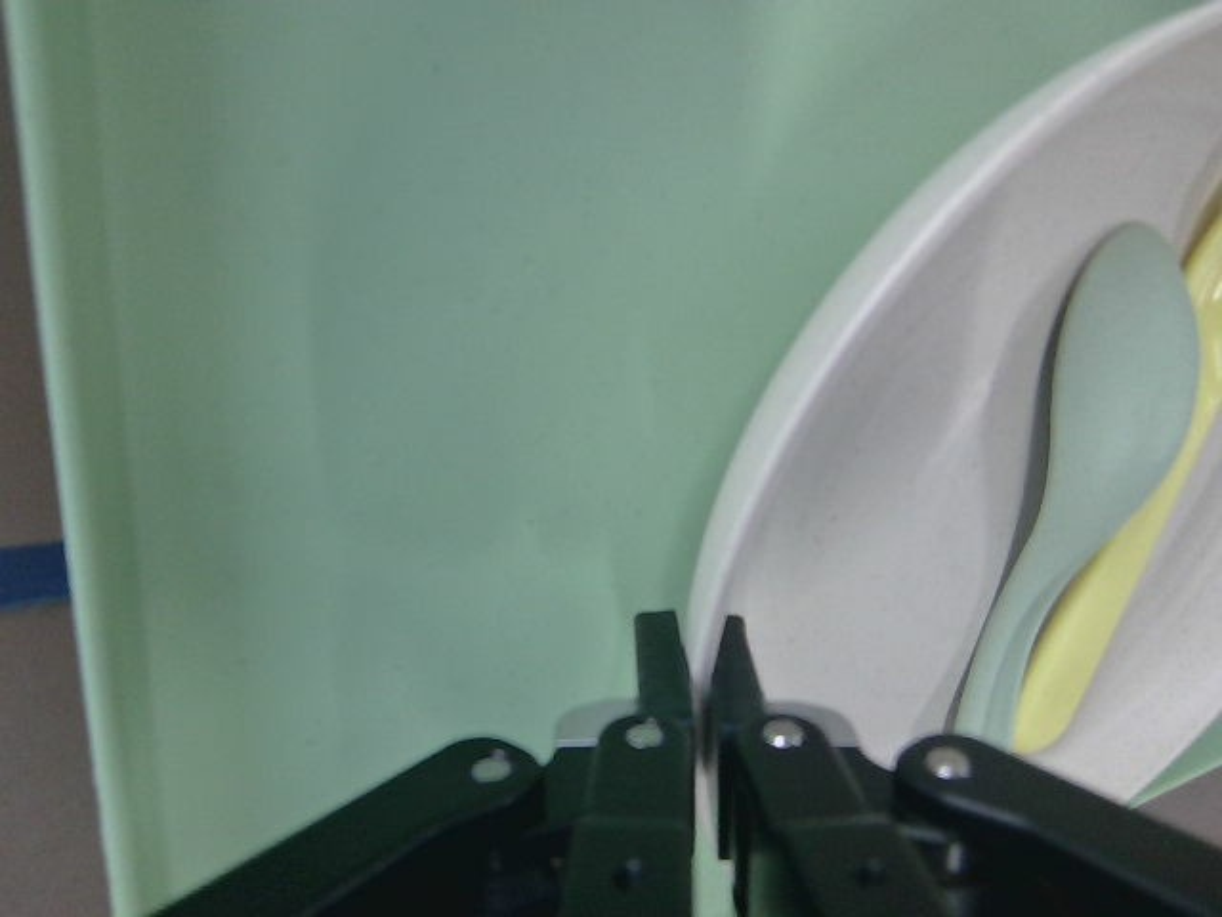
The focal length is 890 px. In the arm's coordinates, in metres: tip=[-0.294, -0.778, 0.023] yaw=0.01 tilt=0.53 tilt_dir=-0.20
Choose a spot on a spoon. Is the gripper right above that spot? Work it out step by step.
Spoon: at (1127, 348)
Spot straight below the gripper: (627, 617)
Error right in the image ≈ 0.079 m
Error up in the image ≈ 0.054 m
Image right, in the arm's axes = (cos(yaw), sin(yaw)) = (cos(0.01), sin(0.01)) = (1.000, 0.010)
Image up, in the arm's axes = (-sin(yaw), cos(yaw)) = (-0.010, 1.000)
Move = error right · image right + error up · image up = 0.079 · (1.000, 0.010) + 0.054 · (-0.010, 1.000) = (0.078, 0.055) m
Target = tip + move = (-0.294, -0.778) + (0.078, 0.055) = (-0.216, -0.723) m
Length of the move = √(0.078² + 0.055²) = 0.095 m
Lined up (within 0.02 m)? 0.095 ≥ 0.02, so no
